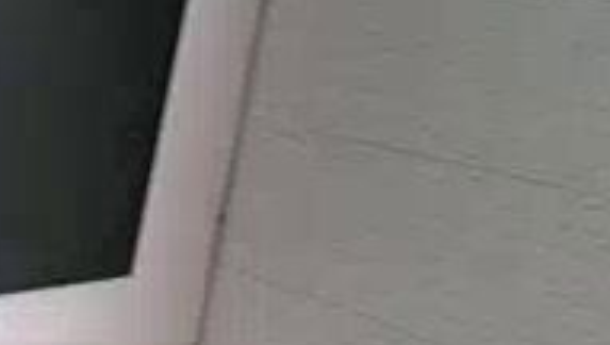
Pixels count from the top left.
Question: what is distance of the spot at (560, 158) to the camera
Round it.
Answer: 108 cm

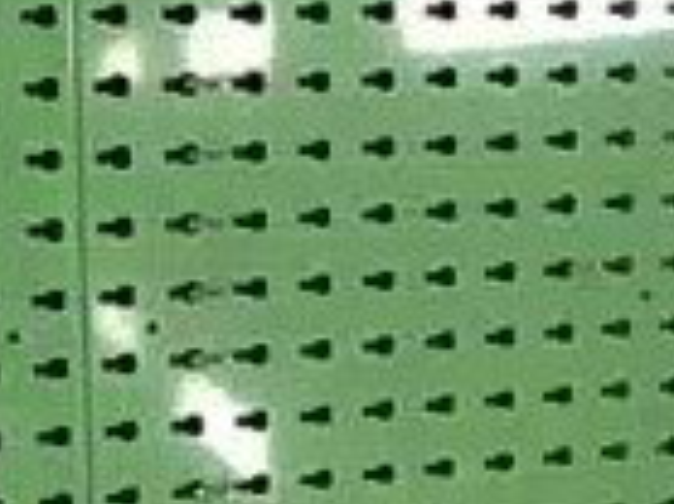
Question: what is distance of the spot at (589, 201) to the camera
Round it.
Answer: 87 cm

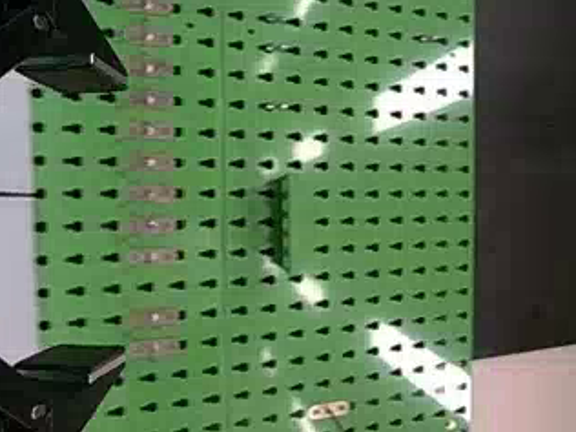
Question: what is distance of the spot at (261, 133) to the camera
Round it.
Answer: 70 cm

